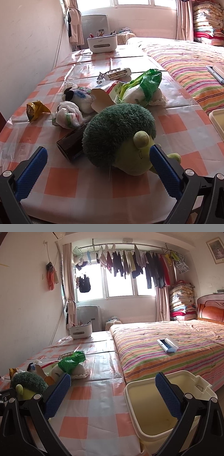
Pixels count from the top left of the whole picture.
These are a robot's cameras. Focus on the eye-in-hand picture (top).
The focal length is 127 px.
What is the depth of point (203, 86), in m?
0.333
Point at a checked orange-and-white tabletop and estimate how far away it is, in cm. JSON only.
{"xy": [61, 181], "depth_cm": 18.5}
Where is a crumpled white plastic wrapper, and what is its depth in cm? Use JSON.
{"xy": [68, 116], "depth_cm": 22.3}
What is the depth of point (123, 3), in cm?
189.7
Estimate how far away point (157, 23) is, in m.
2.044
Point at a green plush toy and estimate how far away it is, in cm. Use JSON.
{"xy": [119, 135], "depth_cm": 14.3}
